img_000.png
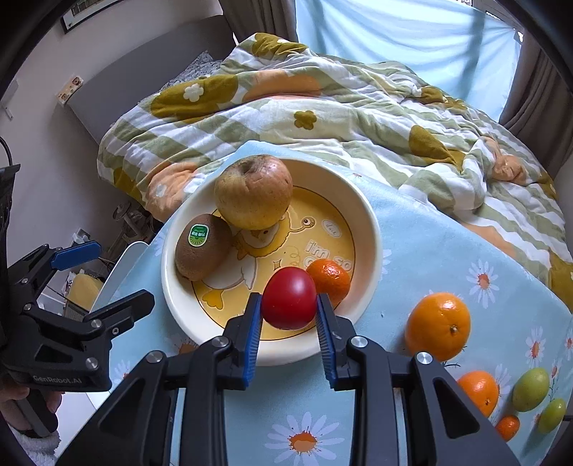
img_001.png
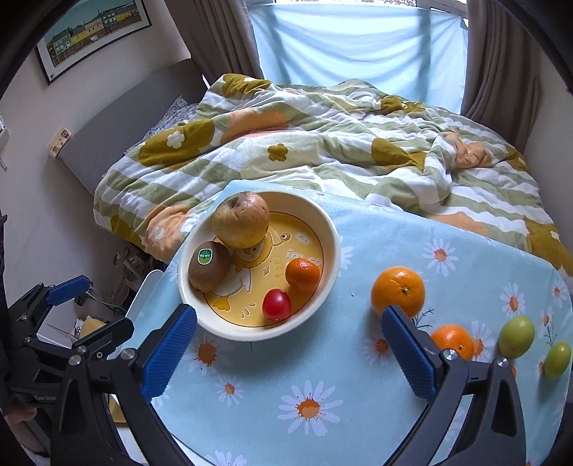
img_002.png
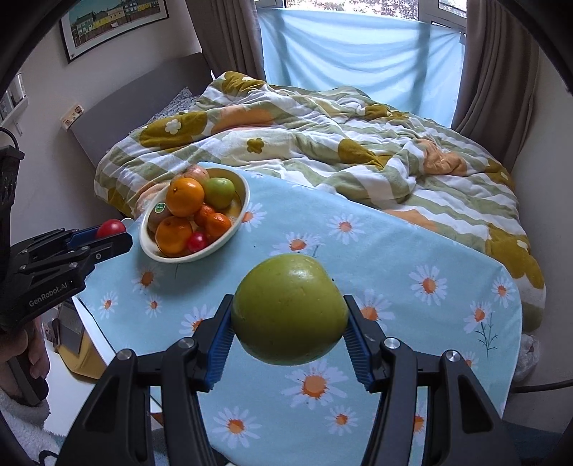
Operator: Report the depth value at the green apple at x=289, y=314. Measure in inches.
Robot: ~3.4 inches
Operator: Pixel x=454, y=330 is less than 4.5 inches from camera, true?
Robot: no
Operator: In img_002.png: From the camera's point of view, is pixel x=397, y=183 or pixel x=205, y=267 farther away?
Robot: pixel x=397, y=183
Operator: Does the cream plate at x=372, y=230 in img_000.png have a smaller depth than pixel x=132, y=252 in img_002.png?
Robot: yes
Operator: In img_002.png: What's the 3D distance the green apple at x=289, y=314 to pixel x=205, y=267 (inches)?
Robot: ~9.6 inches
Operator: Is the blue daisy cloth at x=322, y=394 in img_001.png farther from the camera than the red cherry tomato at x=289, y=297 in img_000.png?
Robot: yes
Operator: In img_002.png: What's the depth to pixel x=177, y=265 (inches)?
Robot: ~12.1 inches
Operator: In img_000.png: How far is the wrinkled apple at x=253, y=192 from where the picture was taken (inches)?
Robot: ~6.6 inches
